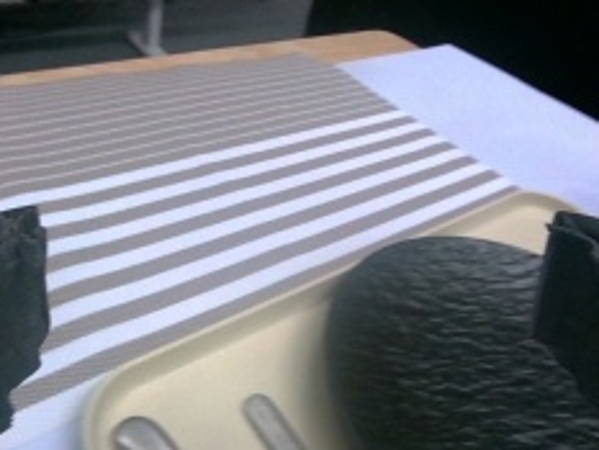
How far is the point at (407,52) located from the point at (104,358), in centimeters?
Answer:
Approximately 52.7 cm.
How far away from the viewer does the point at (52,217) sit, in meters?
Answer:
Approximately 0.308 m.
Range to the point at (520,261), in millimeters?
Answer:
Approximately 334 mm.
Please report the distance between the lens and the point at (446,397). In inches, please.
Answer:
Approximately 9.6 in.
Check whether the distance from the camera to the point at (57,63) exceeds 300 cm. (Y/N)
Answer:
N.
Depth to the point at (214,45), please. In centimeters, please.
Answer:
Approximately 205.5 cm.
